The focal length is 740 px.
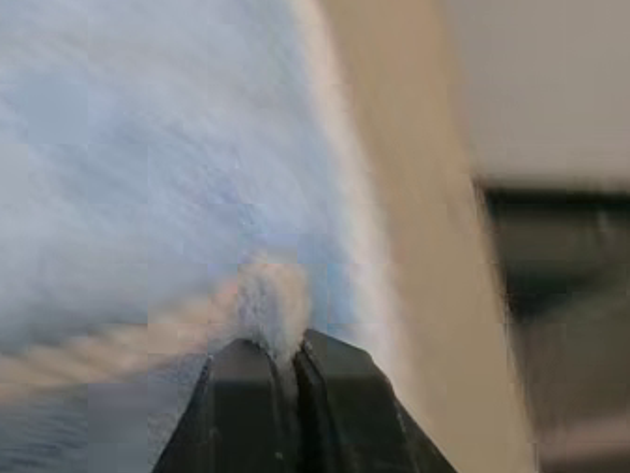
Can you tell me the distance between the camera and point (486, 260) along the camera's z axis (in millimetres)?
154

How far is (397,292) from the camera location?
14.3cm

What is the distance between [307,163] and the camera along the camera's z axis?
157mm

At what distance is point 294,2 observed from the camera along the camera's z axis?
0.652ft

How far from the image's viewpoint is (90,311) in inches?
4.74

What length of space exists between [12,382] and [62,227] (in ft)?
0.11

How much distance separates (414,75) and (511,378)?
0.08 meters

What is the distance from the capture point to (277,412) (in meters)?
0.07

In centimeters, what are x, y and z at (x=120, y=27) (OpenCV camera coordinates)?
(-4.7, -5.1, 17.9)

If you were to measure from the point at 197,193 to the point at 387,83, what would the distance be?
6.4cm

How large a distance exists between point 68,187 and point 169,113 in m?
0.03

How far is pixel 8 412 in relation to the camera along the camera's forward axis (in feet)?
0.35

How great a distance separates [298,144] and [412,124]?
0.03 m

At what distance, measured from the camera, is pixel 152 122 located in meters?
0.15

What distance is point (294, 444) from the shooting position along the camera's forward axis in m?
0.08

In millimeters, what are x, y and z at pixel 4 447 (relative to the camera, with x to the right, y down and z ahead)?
(-46, 31, 102)

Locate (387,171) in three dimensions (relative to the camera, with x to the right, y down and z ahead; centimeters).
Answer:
(1.5, -1.4, 16.3)

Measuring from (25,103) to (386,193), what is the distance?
79mm
